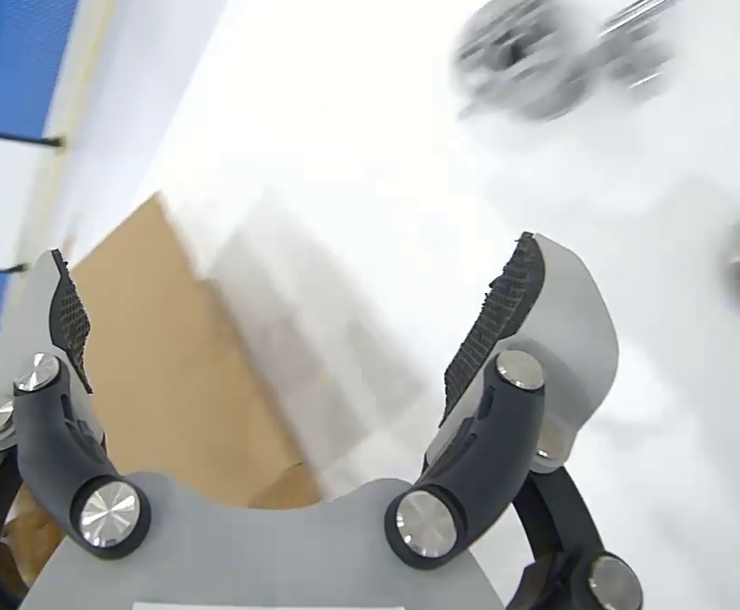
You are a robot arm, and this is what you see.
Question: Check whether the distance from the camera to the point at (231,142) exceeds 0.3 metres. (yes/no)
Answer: yes

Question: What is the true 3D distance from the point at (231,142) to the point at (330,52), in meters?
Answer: 0.151 metres

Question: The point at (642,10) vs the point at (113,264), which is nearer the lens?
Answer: the point at (642,10)

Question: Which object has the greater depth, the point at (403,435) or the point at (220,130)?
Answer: the point at (220,130)

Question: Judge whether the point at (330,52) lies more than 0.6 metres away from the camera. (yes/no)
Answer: no

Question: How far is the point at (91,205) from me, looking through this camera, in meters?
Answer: 2.320 metres

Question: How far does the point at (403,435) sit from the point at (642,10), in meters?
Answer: 0.285 metres

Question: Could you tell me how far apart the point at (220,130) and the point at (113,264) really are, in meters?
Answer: 0.209 metres

